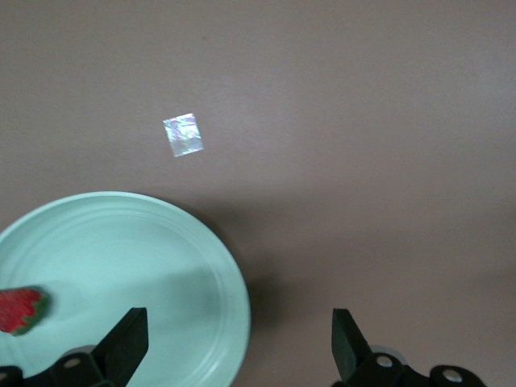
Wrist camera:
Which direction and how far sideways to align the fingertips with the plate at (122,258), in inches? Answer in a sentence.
With respect to the gripper tips, the lateral displacement of the plate at (122,258) is 4 inches to the left.
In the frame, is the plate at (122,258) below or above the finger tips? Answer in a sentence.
In the frame, the plate at (122,258) is above the finger tips.
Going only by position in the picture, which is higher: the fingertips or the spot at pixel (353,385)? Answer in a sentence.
The fingertips are higher in the picture.
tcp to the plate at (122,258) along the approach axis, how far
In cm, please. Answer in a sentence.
The along-axis distance from the fingertips to the plate at (122,258) works out to 8 centimetres.
